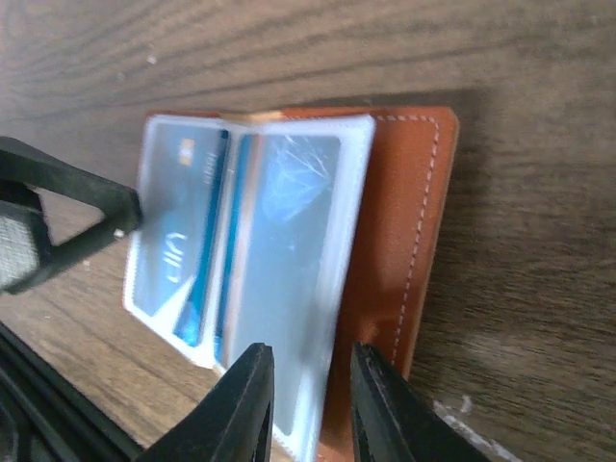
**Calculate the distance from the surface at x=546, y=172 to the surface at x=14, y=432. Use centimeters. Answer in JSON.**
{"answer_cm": 38.6}

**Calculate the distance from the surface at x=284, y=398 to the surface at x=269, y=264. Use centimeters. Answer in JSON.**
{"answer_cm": 4.0}

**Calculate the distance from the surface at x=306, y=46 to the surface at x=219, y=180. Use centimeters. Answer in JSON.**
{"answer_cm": 5.7}

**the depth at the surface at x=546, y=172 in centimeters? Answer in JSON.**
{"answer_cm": 8.7}

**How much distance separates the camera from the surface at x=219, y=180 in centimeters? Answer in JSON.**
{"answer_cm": 13.9}

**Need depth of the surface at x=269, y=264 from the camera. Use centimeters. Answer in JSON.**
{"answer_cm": 11.7}

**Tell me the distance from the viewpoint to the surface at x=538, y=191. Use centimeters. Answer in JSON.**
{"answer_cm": 8.8}

